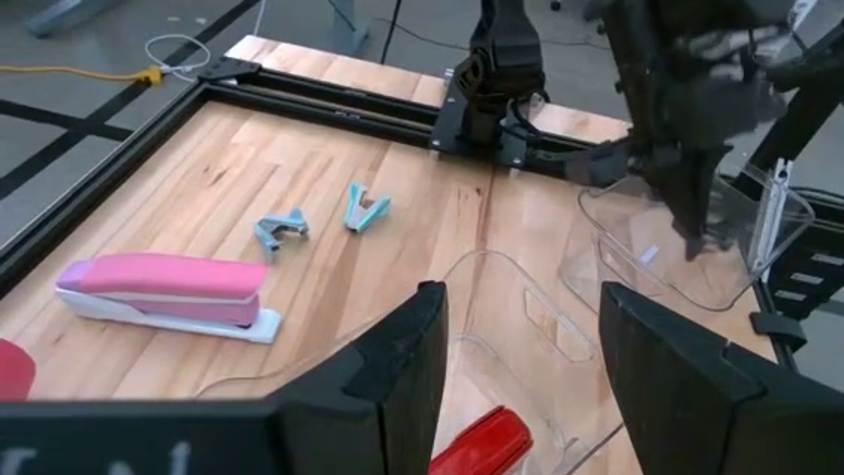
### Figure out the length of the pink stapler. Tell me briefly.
Maybe 6.2 inches.

